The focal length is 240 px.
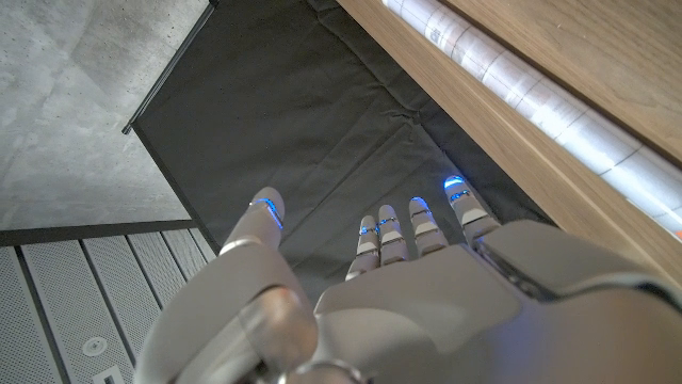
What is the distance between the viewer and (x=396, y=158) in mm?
645

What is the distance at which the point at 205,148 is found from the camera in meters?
0.85

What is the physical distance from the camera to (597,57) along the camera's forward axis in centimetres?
20.0

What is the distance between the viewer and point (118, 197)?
4.113ft

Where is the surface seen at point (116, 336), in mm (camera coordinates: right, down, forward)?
(-1004, 543, 1052)

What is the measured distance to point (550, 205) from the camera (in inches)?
17.96

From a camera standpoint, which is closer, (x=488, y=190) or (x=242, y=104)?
(x=488, y=190)

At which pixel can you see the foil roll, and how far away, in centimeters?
(554, 101), 24.1 centimeters

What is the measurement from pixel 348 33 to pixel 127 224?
1606 mm

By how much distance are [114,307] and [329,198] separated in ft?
3.96

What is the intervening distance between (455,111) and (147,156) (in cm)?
140.0

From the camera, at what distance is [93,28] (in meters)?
0.75

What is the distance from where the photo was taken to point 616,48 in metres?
0.18

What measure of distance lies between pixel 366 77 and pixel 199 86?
60.9 centimetres

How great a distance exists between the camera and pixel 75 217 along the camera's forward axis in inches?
46.32

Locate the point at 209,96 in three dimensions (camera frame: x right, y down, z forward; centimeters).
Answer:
(-46.8, -34.8, 83.3)

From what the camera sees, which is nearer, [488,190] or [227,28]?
[488,190]

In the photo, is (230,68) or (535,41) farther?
(230,68)
